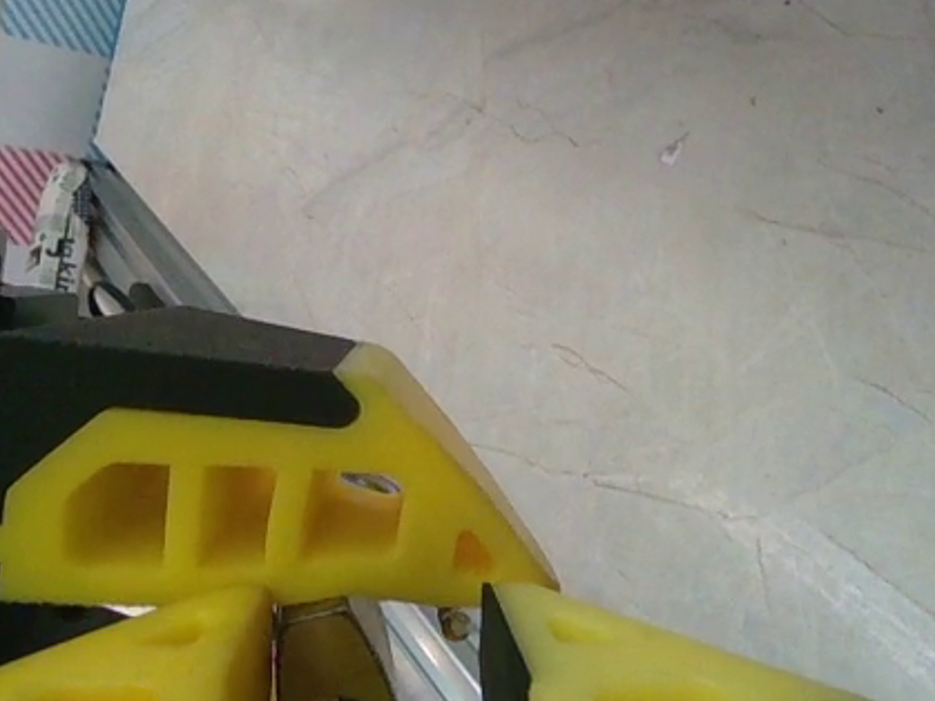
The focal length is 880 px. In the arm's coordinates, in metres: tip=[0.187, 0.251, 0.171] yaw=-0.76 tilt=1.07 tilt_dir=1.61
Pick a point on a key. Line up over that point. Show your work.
Key: at (322, 657)
Where the gripper would land: (374, 628)
Gap right in the image: about -0.004 m
Gap up in the image: about -0.004 m
Image right, in the arm's axes = (cos(yaw), sin(yaw)) = (cos(-0.76), sin(-0.76)) = (0.725, -0.689)
Image up, in the arm's axes = (-sin(yaw), cos(yaw)) = (0.689, 0.725)
Move = gap right * image right + gap up * image up = -0.004 * (0.725, -0.689) + (-0.004) * (0.689, 0.725) = (-0.006, 0.000) m
Goal = tip + move = (0.187, 0.251) + (-0.006, 0.000) = (0.181, 0.251) m
Length of the move = sqrt((-0.006)^2 + 0.000^2) = 0.006 m
Lined up already (within 0.02 m)? 0.006 < 0.02, so yes
